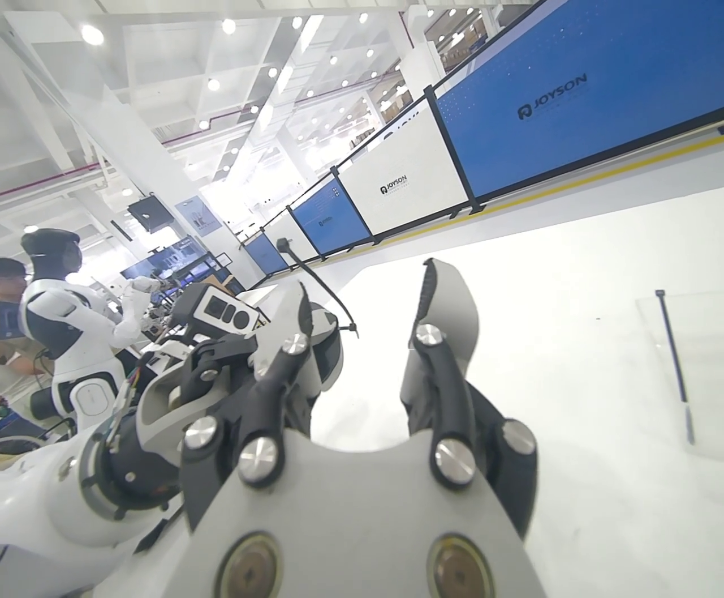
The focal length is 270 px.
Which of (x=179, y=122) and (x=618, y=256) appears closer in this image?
(x=618, y=256)

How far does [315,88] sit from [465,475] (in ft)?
22.561

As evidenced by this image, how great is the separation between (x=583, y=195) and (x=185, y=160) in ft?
21.180

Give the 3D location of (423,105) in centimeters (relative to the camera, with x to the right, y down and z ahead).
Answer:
(47.2, -151.1, 211.8)

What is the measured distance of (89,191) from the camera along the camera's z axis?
4.233m

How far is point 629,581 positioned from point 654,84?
7.786 feet

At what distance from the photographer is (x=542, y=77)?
165.5cm

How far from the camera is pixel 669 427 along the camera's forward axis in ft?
0.521

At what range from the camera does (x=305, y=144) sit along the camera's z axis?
575.1 cm

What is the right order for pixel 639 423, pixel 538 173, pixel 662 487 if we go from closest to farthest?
pixel 662 487, pixel 639 423, pixel 538 173

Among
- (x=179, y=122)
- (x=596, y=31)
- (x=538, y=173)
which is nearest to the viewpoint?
(x=596, y=31)

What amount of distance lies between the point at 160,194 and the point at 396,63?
5112 mm

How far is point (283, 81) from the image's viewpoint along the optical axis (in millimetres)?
4979

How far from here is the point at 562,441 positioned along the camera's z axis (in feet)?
0.597

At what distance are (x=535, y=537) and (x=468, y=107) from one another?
2463 mm

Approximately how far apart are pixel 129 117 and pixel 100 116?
1.129ft

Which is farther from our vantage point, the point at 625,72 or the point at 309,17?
the point at 309,17

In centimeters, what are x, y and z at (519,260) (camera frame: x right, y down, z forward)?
(22.7, -4.0, 38.0)

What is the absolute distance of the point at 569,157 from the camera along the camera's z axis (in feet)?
6.050

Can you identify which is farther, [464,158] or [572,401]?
[464,158]

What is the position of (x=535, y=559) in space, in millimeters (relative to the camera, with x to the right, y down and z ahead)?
(95, 155, 144)

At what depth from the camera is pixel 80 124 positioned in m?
3.486

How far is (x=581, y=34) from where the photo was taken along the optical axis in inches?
57.40
